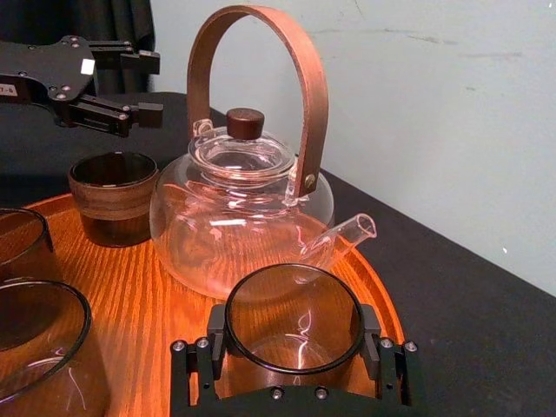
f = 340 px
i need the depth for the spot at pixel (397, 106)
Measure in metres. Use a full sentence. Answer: The camera is separated from the spot at pixel (397, 106) by 0.374 metres.
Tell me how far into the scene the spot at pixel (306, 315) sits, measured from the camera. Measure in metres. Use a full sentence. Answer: From the lens, the spot at pixel (306, 315) is about 0.198 metres away.
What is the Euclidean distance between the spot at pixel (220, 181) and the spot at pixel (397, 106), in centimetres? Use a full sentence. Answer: The spot at pixel (397, 106) lies at a distance from the spot at pixel (220, 181) of about 24.6 centimetres.
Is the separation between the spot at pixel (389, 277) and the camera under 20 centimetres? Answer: no
